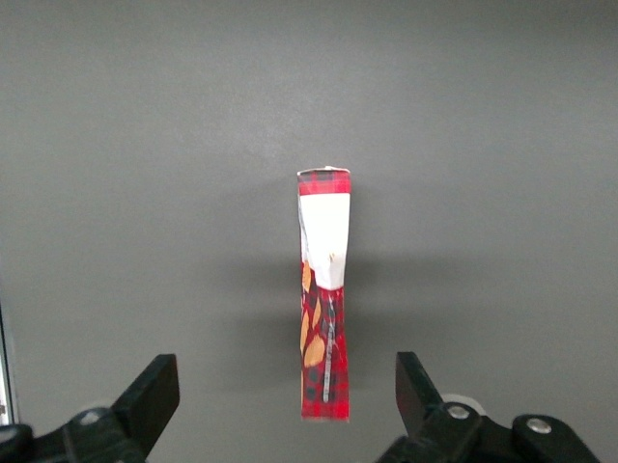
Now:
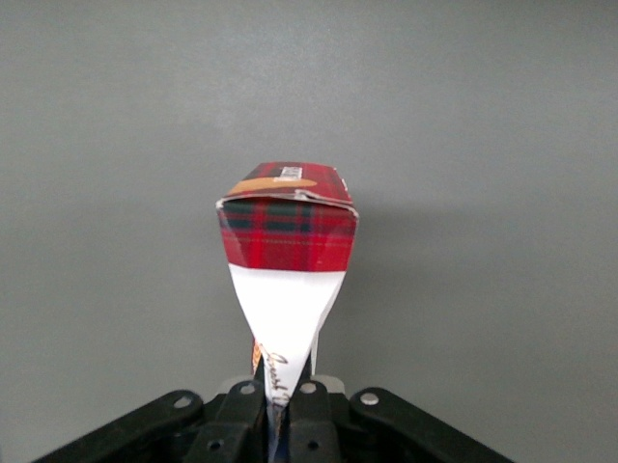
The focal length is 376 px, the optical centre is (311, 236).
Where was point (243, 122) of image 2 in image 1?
[290, 153]
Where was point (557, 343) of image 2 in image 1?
[601, 372]
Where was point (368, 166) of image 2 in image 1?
[406, 193]
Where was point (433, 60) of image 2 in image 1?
[466, 96]
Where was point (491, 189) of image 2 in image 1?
[525, 215]
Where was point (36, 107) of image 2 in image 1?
[100, 140]
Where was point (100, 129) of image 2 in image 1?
[157, 159]
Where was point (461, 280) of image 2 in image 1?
[498, 305]
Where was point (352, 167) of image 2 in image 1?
[392, 194]
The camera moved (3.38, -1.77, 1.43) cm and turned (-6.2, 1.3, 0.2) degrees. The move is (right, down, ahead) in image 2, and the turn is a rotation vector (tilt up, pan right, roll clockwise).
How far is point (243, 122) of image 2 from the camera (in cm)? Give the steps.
In image 1: (290, 153)
Lens distortion: small
Corrected for the turn = (290, 153) rotated by (6.2, -1.3, -0.2) degrees = (280, 109)
Shift in x = 280 - 243 = 37 px
Pixels from centre = 280 - 311 = -31 px
Depth = (focal length * move right - pixels from centre * move ahead) / shift = (376 * 3.38 - (-31) * 1.43) / 37 = (1270.88 - (-44.33)) / 37 = 1315.21 / 37 = 35.5 cm
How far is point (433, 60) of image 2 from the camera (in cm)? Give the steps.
In image 1: (466, 96)
Lens distortion: small
Corrected for the turn = (466, 96) rotated by (6.2, -1.3, -0.2) degrees = (463, 49)
Shift in x = 463 - 433 = 30 px
Pixels from centre = 463 - 311 = 152 px
Depth = (focal length * move right - pixels from centre * move ahead) / shift = (376 * 3.38 - 152 * 1.43) / 30 = (1270.88 - 217.36) / 30 = 1053.52 / 30 = 35.1 cm
